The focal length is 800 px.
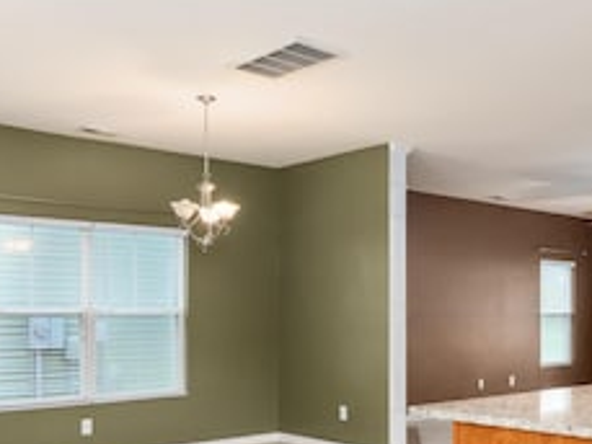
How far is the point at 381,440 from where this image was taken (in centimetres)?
671

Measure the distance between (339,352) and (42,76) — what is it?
11.3ft

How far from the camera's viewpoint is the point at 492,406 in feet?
9.40

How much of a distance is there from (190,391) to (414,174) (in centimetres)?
333

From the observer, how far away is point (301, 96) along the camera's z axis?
5.54 metres

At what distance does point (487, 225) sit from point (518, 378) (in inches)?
82.0

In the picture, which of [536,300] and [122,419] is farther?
[536,300]

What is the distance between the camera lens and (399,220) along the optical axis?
6.96 meters

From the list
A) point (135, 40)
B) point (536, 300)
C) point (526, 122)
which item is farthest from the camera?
point (536, 300)

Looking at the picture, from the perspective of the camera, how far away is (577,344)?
1121cm

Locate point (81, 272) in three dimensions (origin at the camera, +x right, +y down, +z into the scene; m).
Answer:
(-1.74, 0.44, 6.74)

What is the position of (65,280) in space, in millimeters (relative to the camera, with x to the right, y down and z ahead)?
(-1846, 497, 6669)

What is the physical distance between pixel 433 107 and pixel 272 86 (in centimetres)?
123

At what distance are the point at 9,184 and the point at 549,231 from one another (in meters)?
7.46

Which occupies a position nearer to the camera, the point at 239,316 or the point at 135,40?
the point at 135,40

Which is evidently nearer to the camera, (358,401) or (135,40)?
(135,40)

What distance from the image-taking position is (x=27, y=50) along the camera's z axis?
4.72m

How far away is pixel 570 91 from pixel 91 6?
10.1 feet

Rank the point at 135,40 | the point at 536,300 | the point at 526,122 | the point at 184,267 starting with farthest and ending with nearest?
the point at 536,300
the point at 184,267
the point at 526,122
the point at 135,40

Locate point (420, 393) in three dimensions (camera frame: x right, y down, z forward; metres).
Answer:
(1.49, 2.06, 9.29)

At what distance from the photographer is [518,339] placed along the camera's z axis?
10393mm

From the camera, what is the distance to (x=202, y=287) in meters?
7.38

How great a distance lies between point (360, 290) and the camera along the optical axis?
7.04m
